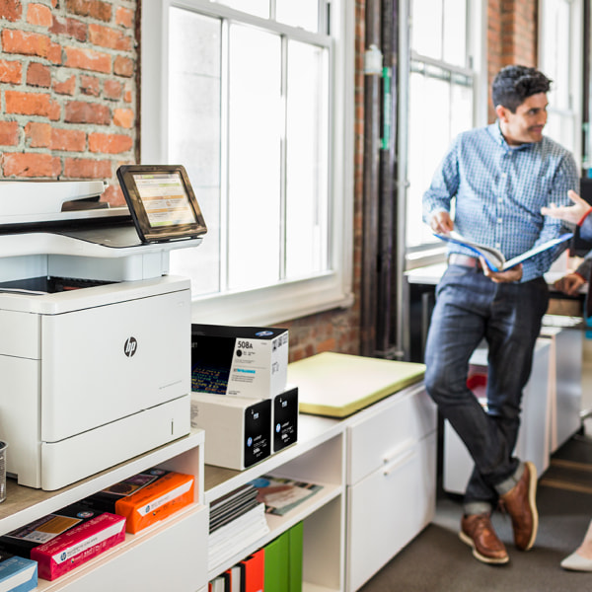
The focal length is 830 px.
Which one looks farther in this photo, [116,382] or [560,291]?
[560,291]

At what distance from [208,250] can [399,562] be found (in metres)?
1.34

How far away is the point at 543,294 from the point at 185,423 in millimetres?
1698

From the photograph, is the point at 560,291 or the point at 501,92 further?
the point at 560,291

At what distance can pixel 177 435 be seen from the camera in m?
1.98

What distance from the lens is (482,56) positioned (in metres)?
5.45

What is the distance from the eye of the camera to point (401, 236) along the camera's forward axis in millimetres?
3998

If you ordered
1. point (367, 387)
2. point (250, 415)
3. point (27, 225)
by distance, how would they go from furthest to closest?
point (367, 387) > point (250, 415) > point (27, 225)

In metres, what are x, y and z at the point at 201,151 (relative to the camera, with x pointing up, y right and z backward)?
(0.52, -0.34, -2.97)

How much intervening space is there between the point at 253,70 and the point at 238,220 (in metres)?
0.58

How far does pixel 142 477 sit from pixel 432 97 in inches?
136

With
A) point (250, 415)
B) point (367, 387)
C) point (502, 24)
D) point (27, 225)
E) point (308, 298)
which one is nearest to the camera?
point (27, 225)

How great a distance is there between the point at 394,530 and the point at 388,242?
144 cm

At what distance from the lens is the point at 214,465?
2.33 metres

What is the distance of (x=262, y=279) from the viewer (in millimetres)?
3404

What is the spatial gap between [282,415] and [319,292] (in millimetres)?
1248

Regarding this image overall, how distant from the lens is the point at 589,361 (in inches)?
248

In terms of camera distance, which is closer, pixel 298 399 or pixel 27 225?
pixel 27 225

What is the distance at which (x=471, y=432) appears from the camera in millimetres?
3102

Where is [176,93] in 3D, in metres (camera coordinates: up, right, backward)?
(0.69, -0.41, -2.83)

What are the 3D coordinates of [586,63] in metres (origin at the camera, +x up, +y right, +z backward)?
(2.26, 2.82, -8.10)

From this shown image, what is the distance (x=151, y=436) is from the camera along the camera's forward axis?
1.89 meters

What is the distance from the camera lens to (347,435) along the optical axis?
8.95 ft
